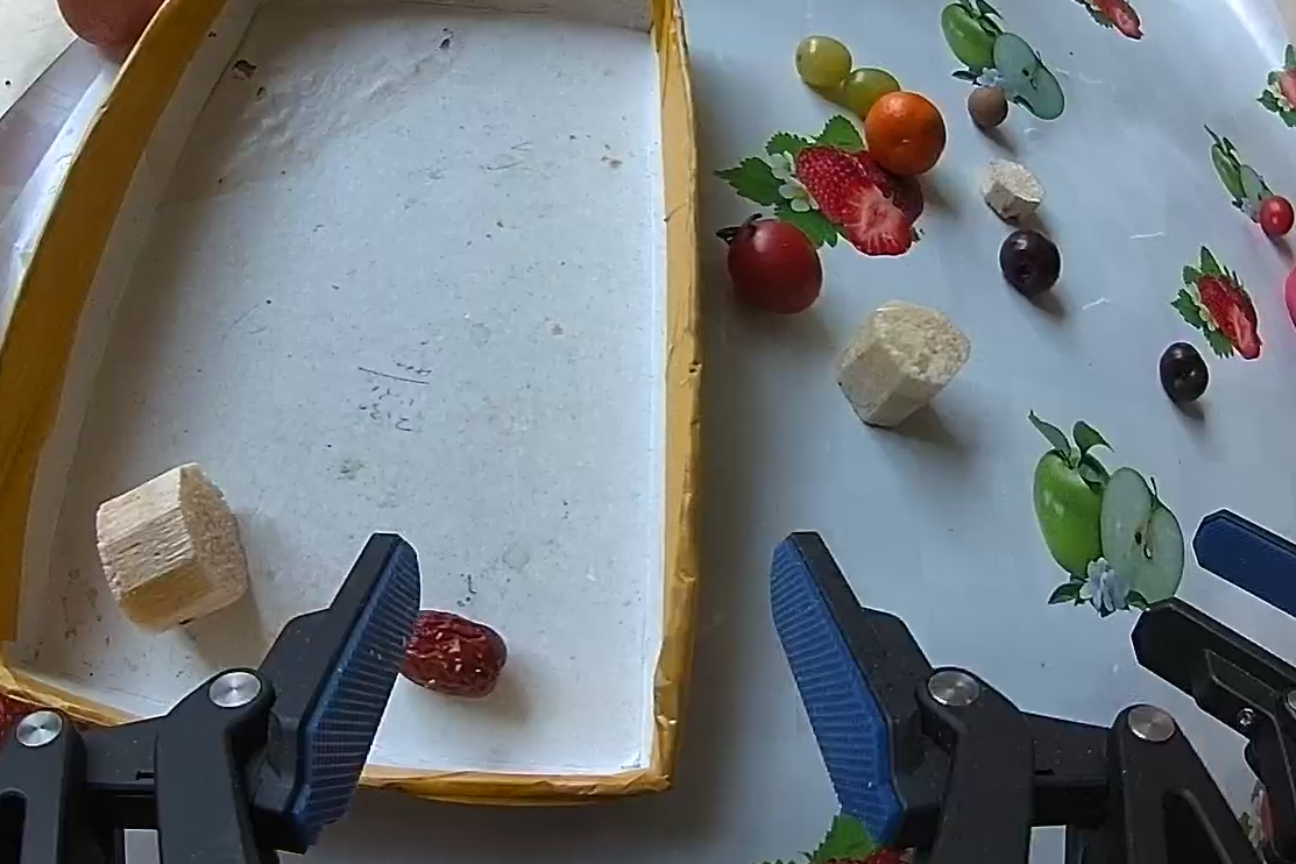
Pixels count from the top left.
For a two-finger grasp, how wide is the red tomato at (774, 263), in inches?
about 1.2 inches
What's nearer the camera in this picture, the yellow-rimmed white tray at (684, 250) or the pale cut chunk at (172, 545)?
the pale cut chunk
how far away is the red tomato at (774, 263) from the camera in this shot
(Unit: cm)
about 22.5 centimeters
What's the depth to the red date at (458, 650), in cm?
about 16.3 centimeters
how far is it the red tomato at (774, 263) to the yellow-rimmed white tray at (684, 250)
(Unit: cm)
about 4.0 centimeters
